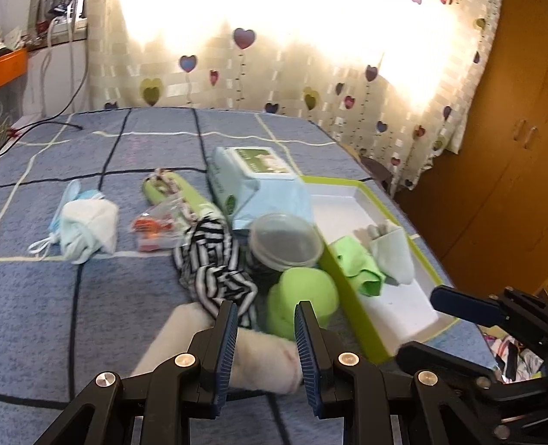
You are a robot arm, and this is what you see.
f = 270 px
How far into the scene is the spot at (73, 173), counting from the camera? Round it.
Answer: About 32 cm.
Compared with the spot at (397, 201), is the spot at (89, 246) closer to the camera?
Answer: Yes
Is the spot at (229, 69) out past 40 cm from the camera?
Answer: Yes
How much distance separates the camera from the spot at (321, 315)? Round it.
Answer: Around 19 cm.
